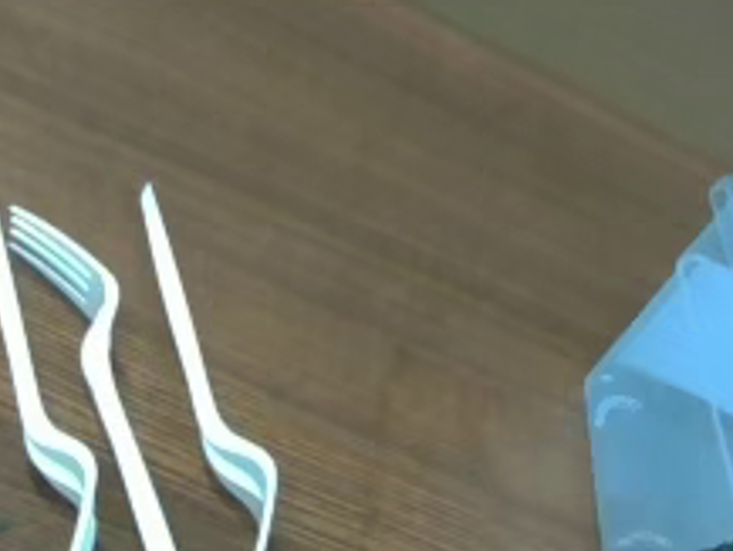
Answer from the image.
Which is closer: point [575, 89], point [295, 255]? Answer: point [295, 255]
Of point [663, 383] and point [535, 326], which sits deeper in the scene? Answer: point [535, 326]
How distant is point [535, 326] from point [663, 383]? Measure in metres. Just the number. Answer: 0.074
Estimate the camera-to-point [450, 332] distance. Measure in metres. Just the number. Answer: 0.421
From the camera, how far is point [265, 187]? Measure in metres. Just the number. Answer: 0.425
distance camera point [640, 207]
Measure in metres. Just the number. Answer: 0.580
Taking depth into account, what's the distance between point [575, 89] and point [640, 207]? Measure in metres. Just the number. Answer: 0.092
